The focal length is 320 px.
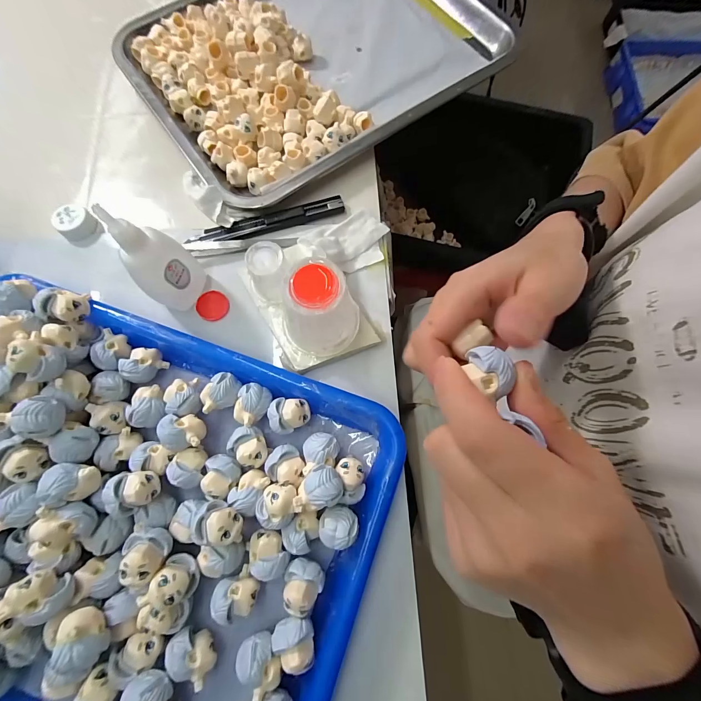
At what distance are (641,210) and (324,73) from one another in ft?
1.029

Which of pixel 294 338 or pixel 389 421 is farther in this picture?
pixel 294 338

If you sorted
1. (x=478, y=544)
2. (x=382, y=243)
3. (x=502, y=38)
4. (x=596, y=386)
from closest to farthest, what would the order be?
1. (x=478, y=544)
2. (x=596, y=386)
3. (x=382, y=243)
4. (x=502, y=38)

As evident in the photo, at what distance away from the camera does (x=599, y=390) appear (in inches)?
7.85

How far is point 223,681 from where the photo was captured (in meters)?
0.194

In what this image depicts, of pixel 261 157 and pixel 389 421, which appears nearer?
pixel 389 421

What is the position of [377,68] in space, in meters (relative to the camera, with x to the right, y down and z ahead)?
(0.027, -0.288, 0.326)

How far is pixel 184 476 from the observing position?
203 millimetres

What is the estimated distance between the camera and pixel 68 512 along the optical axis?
0.183 m

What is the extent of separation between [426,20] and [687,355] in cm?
42.2

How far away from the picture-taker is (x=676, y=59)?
4.132 feet

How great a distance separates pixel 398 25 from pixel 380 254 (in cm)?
27.6

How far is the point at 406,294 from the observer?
0.685 meters

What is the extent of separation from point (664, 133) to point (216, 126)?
1.173ft

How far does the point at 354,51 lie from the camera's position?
1.090 ft

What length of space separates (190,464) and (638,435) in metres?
0.262

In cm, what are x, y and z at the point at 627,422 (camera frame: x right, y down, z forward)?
(15.4, 4.0, 17.7)

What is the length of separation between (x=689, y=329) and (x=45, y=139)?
578 mm

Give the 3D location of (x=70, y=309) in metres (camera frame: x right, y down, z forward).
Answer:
(-0.189, -0.028, 0.215)

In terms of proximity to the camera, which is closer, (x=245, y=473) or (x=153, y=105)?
(x=245, y=473)

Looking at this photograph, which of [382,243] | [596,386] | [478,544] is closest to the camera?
[478,544]

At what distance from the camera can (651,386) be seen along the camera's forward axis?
171 millimetres

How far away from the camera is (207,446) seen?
22.7 centimetres
